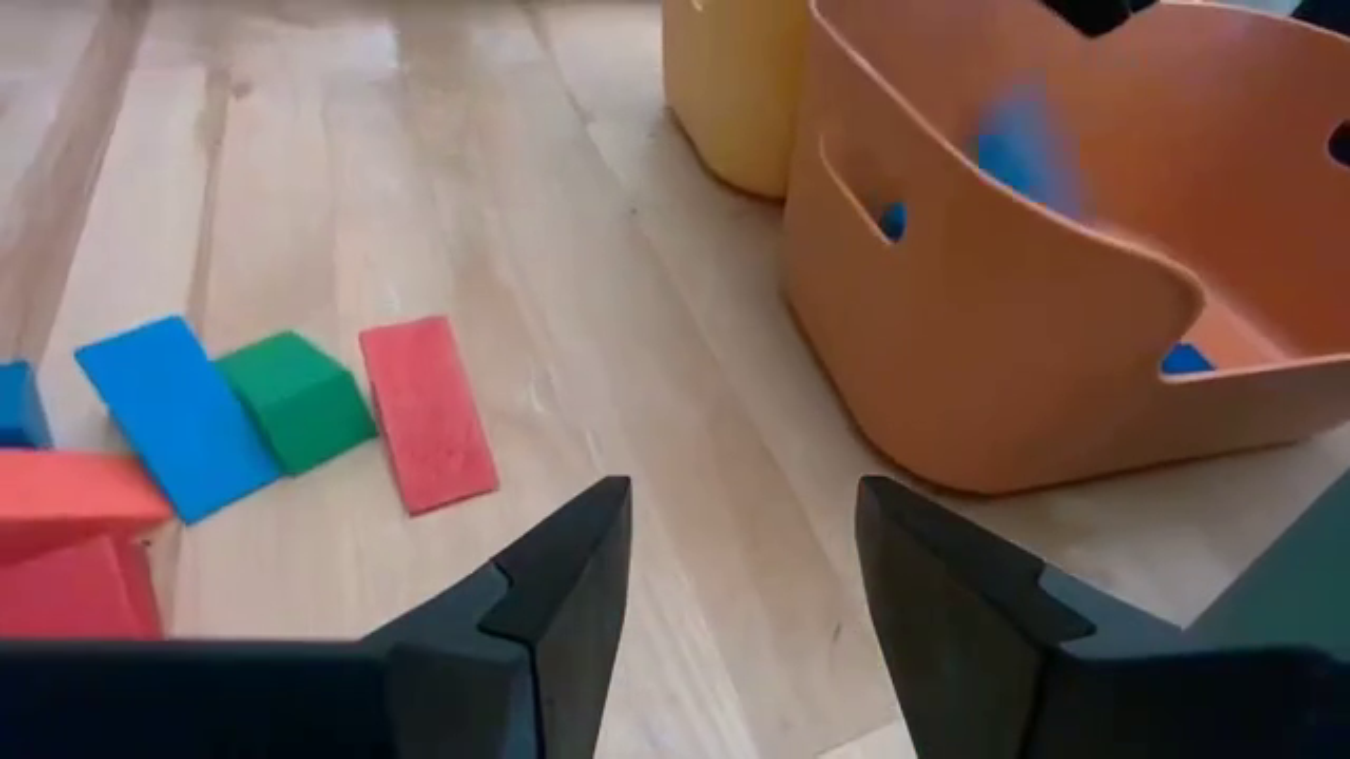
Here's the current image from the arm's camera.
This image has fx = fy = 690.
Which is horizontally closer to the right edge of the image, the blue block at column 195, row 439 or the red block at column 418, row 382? the red block
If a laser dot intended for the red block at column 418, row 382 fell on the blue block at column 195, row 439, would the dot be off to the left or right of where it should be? left
